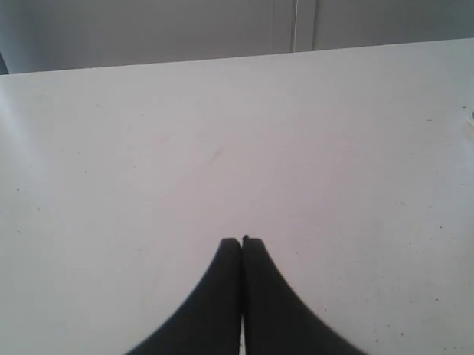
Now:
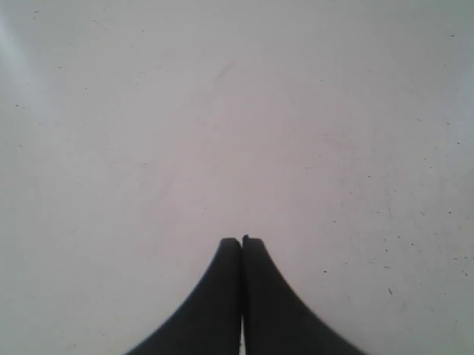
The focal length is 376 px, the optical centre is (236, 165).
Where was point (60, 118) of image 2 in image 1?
[59, 203]
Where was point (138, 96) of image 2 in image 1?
[135, 179]
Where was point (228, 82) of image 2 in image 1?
[220, 165]
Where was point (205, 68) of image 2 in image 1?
[199, 151]
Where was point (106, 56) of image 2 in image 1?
[106, 139]
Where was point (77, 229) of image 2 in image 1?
[69, 322]
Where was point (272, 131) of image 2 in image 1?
[262, 216]
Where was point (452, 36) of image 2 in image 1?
[428, 121]
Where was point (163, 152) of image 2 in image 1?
[157, 238]
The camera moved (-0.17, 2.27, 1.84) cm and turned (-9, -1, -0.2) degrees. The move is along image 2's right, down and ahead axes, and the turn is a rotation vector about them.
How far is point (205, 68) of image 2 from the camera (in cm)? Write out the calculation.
Match in image 1: (199, 151)
Lens distortion: small
With the camera's turn undone = (199, 151) rotated by (9, 1, 0.2) degrees = (205, 91)
Parallax in y = 91 − 68 = 23 px
Pixels from centre = 91 − 165 = -74 px
Depth = (focal length × move down − pixels from centre × move ahead) / parallax = (376 × 2.27 − (-74) × 1.84) / 23 = (853.52 − (-136.16)) / 23 = 989.68 / 23 = 43.0 cm
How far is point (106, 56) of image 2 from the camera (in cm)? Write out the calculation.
Match in image 1: (106, 139)
Lens distortion: small
With the camera's turn undone = (106, 139) rotated by (9, 1, 0.2) degrees = (111, 78)
Parallax in y = 78 − 56 = 22 px
Pixels from centre = 78 − 165 = -87 px
Depth = (focal length × move down − pixels from centre × move ahead) / parallax = (376 × 2.27 − (-87) × 1.84) / 22 = (853.52 − (-160.08)) / 22 = 1013.6 / 22 = 46.1 cm
